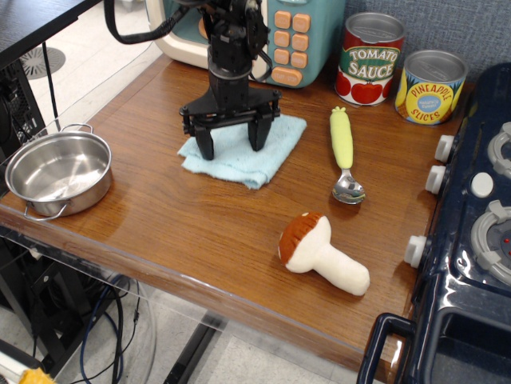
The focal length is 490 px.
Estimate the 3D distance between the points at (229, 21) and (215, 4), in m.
0.023
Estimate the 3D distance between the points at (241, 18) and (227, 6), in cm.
3.1
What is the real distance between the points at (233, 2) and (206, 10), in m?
0.022
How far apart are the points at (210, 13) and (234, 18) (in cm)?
2.2
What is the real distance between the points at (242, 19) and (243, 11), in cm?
0.8
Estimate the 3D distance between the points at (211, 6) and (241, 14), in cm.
4.3
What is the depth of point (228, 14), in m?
0.366
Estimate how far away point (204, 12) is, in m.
0.372
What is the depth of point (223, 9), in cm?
35.5
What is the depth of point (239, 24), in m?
0.392
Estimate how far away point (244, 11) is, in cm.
38.6
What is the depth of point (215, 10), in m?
0.348
